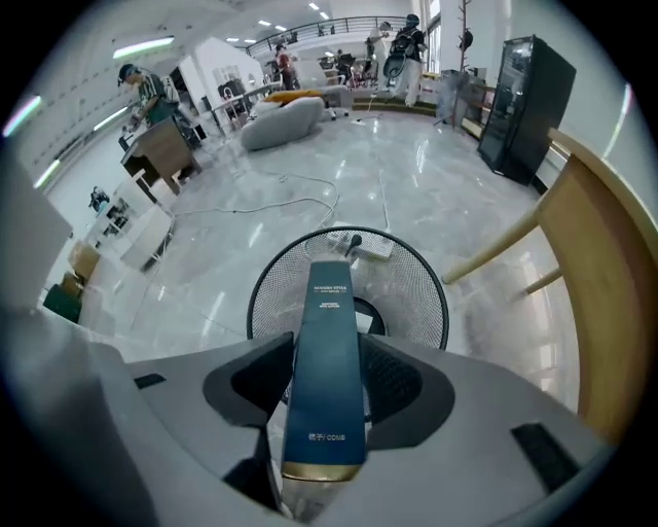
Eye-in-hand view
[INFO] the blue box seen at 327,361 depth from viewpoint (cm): 8.6
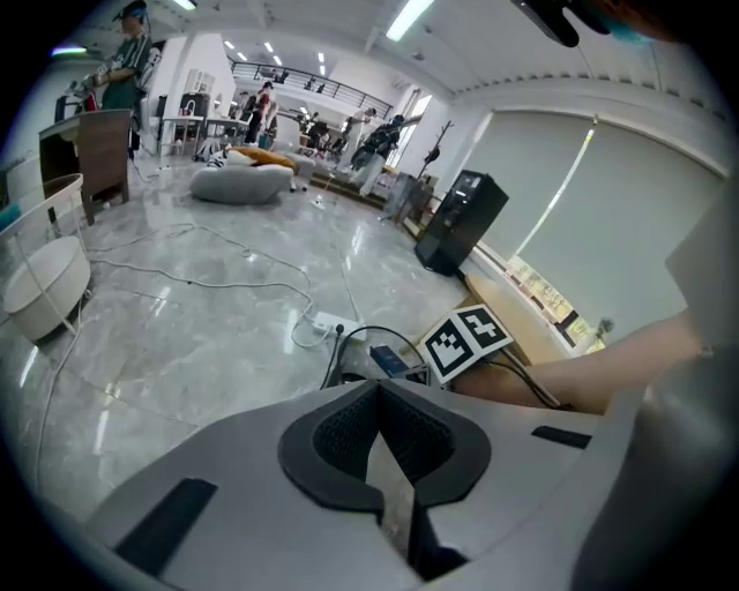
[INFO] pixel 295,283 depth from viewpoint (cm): 80.6
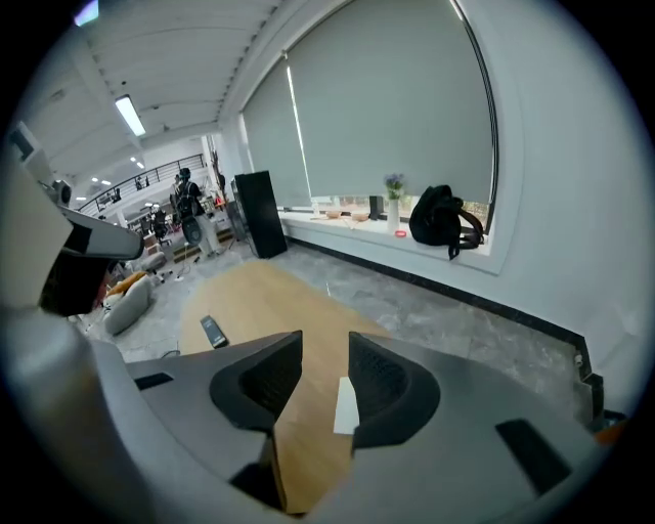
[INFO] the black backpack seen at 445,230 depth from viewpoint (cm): 72.1
